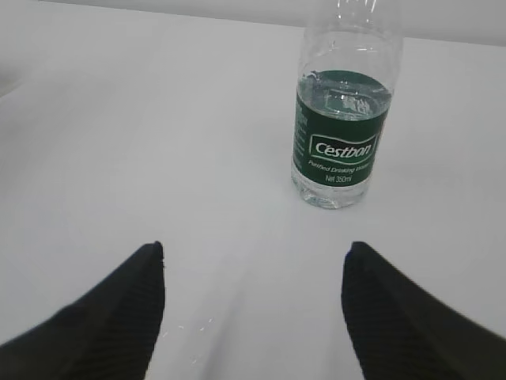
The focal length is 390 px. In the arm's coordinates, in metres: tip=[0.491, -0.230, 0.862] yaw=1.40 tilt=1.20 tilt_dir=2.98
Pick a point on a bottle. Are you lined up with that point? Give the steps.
Bottle: at (341, 135)
Going straight down, the gripper lands at: (250, 375)
Error right in the picture ≈ 0.056 m
Error up in the picture ≈ 0.112 m
Picture right, in the arm's axes = (cos(yaw), sin(yaw)) = (cos(1.40), sin(1.40)) = (0.170, 0.985)
Picture up, in the arm's axes = (-sin(yaw), cos(yaw)) = (-0.985, 0.170)
Move = error right · picture right + error up · picture up = 0.056 · (0.170, 0.985) + 0.112 · (-0.985, 0.170) = (-0.101, 0.074) m
New position = tip + move = (0.491, -0.230) + (-0.101, 0.074) = (0.390, -0.156) m
Distance to move = √((-0.101)² + 0.074²) = 0.125 m
Lined up (within 0.02 m)? 0.125 ≥ 0.02, so no
